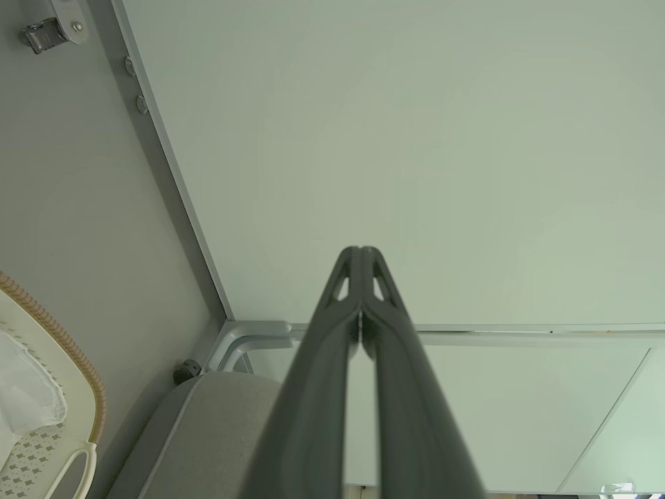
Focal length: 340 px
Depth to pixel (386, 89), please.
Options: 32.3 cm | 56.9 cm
56.9 cm
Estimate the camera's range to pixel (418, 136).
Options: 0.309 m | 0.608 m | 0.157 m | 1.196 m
0.608 m
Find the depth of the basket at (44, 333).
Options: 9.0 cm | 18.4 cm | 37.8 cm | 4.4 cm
37.8 cm
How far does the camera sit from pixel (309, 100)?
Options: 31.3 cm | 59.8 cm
59.8 cm
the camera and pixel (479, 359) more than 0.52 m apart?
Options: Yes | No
Yes
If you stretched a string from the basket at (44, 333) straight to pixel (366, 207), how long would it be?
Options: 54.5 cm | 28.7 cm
54.5 cm
